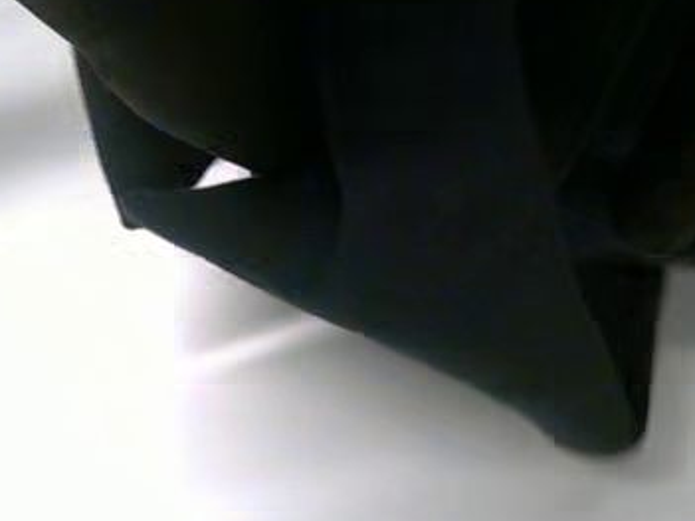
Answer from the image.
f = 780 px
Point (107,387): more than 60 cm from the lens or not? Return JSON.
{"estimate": false}
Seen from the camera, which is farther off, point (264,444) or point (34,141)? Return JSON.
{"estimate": "point (34,141)"}
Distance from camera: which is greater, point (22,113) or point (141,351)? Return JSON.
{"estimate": "point (22,113)"}
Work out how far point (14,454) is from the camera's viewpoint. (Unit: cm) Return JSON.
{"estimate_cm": 25.4}
